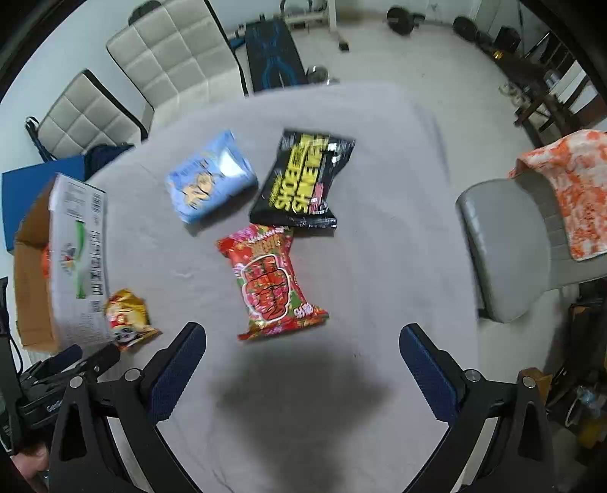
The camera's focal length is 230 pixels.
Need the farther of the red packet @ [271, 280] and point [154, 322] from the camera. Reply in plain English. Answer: Of the red packet @ [271, 280] and point [154, 322], the one with the larger depth is point [154, 322].
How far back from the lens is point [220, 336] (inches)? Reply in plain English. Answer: The estimated depth of point [220, 336] from the camera is 9.1in.
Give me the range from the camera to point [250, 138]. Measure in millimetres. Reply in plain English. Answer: From where the picture was taken, point [250, 138] is about 251mm away.
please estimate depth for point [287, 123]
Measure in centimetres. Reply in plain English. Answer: The distance from the camera to point [287, 123] is 24.7cm.
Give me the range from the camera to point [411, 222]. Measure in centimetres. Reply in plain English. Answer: The camera is separated from point [411, 222] by 21.8cm.
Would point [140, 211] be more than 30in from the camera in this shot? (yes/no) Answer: no
